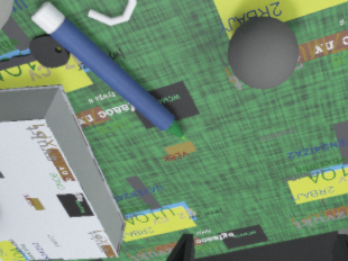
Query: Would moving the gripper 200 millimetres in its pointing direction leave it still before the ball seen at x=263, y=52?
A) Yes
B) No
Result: B)
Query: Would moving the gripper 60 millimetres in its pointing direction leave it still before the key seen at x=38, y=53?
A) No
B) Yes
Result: B)
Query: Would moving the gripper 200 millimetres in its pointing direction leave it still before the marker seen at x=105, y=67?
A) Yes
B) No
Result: B)
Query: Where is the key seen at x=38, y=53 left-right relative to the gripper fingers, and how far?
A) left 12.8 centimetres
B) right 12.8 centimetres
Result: A)
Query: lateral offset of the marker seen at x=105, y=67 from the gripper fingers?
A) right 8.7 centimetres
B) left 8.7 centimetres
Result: B)
